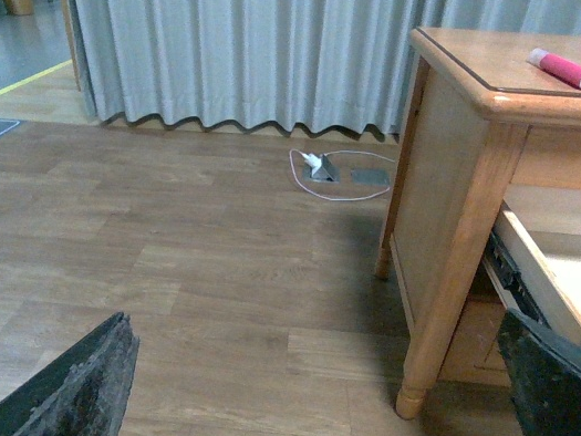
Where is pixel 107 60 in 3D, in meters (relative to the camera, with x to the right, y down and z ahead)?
(-0.703, -0.606, 1.693)

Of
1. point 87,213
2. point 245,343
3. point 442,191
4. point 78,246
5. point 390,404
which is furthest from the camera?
point 87,213

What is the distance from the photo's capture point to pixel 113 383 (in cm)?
8.6

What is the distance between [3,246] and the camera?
104.3 cm

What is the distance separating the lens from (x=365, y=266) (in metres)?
1.07

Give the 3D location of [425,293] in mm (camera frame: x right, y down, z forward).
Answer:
(175, 99, 578)

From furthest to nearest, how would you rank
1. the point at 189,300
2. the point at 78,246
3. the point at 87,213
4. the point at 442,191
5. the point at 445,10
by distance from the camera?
the point at 445,10 → the point at 87,213 → the point at 78,246 → the point at 189,300 → the point at 442,191

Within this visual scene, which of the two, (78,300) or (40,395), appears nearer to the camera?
(40,395)

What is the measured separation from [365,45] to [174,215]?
96.9cm

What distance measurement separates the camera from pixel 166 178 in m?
1.42

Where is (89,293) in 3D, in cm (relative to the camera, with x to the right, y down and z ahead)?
(-43.2, 16.3, 91.8)

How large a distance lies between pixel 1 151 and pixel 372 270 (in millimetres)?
1381

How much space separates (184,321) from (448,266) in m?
0.55

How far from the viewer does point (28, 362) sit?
0.75 metres

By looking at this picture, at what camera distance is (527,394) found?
0.09m

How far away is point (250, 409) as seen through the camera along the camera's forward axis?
69.5 cm

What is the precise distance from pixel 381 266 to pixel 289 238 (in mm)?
260

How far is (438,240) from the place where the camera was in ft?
1.84

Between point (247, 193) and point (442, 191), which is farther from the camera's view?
point (247, 193)

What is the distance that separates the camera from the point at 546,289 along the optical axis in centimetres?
38.8

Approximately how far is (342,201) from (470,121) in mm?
877

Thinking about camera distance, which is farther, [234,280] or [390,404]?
[234,280]

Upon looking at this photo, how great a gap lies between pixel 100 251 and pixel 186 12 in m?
1.00
